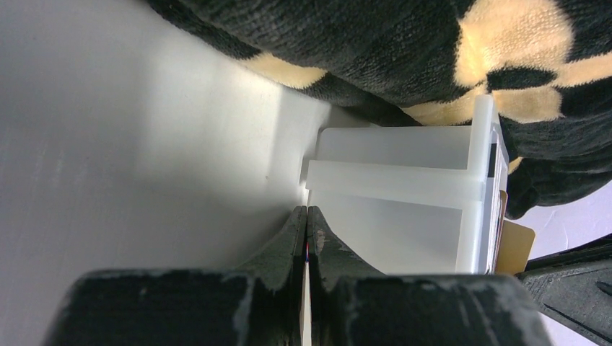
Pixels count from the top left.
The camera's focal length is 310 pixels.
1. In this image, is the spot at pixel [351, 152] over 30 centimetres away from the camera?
No
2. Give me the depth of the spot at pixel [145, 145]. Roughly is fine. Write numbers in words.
Nine centimetres
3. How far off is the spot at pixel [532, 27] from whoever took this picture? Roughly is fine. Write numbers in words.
Ten centimetres
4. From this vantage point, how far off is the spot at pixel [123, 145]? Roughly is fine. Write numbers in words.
Nine centimetres
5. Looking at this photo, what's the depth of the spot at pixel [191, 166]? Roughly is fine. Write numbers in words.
Ten centimetres
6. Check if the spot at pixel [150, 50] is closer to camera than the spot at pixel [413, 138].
Yes
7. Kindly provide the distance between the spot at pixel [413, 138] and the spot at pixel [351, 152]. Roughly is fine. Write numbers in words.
Three centimetres
